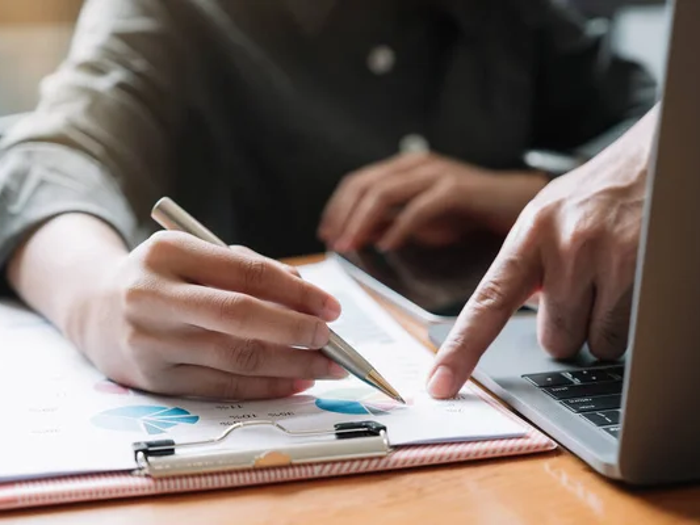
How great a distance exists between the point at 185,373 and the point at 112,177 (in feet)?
1.21

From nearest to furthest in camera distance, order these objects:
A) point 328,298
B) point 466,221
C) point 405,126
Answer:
1. point 328,298
2. point 466,221
3. point 405,126

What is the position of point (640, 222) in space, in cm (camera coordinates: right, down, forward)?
(17, -2, 54)

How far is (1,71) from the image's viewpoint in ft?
4.41

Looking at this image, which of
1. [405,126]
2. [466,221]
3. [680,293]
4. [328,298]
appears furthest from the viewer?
[405,126]

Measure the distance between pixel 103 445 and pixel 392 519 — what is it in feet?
0.51

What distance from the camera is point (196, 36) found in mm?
1108

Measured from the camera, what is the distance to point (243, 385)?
530mm

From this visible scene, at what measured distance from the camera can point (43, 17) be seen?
1369 mm

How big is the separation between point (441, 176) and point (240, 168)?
0.94ft

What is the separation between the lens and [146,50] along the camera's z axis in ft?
3.33

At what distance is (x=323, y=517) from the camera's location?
16.2 inches

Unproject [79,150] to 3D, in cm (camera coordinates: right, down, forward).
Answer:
(-25, -10, 83)

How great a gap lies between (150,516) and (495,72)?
3.24 ft

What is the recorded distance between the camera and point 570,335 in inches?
23.0

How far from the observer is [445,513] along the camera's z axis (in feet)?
1.36

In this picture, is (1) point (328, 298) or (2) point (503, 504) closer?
(2) point (503, 504)

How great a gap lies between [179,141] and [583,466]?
75cm

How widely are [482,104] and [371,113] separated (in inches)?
6.7

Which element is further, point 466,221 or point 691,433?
point 466,221

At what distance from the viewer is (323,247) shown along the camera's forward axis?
43.8 inches

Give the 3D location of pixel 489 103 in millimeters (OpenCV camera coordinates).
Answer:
(196, -225, 1272)

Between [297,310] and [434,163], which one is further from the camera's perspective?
[434,163]
